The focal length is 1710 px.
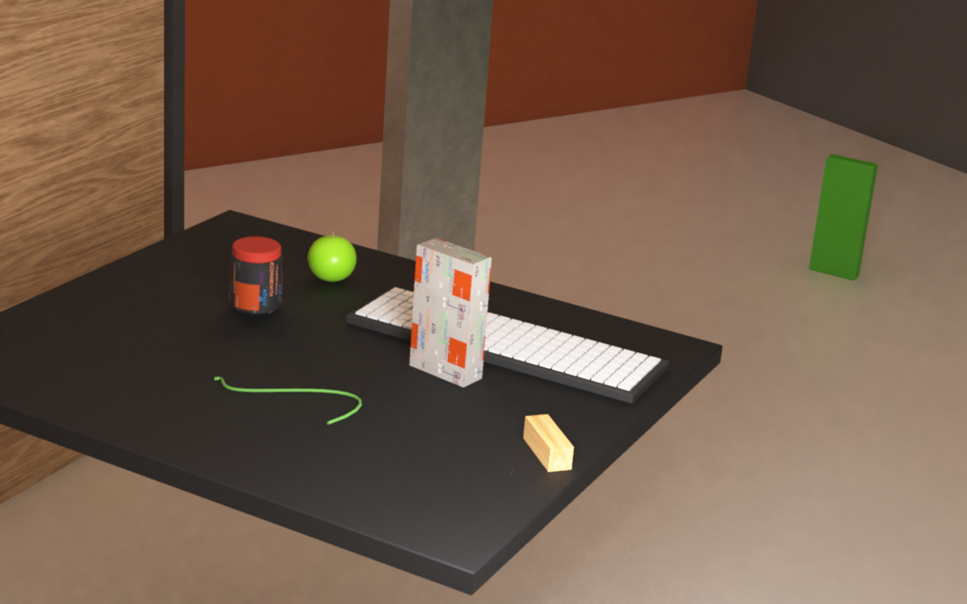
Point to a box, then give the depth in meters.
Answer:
[449,311], 2.205 meters

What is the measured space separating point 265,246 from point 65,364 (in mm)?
333

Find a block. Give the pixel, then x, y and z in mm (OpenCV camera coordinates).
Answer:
[548, 442], at (77, 168, 2037)

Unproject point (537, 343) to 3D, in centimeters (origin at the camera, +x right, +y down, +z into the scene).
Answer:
(7.4, 5.7, 233.3)

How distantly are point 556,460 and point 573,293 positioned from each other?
7.928ft

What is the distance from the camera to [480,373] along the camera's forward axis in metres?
2.25

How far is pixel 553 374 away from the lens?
225.7 centimetres

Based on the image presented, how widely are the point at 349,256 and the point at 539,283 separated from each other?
2.01 m

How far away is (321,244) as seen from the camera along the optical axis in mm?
2495

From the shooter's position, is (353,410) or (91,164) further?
(91,164)

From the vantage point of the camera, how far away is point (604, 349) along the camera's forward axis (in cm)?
233.2

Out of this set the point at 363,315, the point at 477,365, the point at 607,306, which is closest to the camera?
the point at 477,365

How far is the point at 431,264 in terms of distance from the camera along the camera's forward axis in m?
2.20

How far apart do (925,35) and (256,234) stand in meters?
3.58

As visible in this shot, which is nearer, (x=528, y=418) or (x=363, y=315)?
(x=528, y=418)

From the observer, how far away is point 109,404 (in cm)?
211.2

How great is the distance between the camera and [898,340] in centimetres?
430.6

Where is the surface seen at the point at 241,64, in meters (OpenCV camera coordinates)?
(-0.719, -0.706, 5.073)

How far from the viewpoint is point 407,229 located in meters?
3.53
